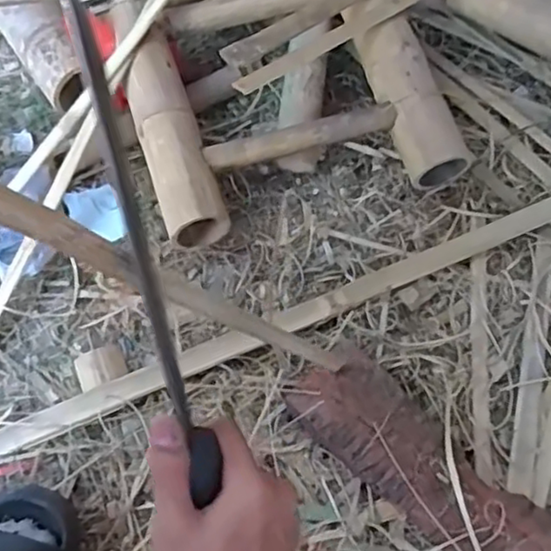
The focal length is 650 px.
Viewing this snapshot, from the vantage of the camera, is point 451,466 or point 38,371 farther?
point 38,371

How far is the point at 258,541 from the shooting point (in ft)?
1.197

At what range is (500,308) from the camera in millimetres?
865

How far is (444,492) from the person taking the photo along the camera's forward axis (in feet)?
2.351

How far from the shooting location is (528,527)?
69.5 centimetres

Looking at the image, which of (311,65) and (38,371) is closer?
(38,371)

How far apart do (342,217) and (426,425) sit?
323 mm

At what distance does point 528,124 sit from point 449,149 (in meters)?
0.229

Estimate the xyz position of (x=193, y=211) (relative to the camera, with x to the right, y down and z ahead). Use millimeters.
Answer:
(-104, -81, 823)

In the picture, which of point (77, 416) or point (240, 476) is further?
point (77, 416)

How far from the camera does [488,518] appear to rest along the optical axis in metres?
0.694

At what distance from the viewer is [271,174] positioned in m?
0.966

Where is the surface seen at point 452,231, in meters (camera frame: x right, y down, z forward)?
(0.249, -0.063, 0.910)

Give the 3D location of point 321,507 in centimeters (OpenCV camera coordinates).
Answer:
(5.4, 27.0, 75.6)

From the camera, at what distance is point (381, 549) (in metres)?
0.737

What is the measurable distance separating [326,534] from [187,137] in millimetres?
525

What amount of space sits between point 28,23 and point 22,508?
68.8 cm

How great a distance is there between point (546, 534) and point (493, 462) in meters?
0.100

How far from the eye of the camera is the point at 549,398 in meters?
0.802

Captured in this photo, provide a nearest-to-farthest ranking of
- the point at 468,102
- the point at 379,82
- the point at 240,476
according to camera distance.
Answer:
the point at 240,476 → the point at 379,82 → the point at 468,102

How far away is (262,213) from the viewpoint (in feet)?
3.070

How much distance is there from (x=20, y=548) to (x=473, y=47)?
99.8 cm

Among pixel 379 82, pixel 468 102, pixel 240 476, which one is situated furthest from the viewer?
pixel 468 102
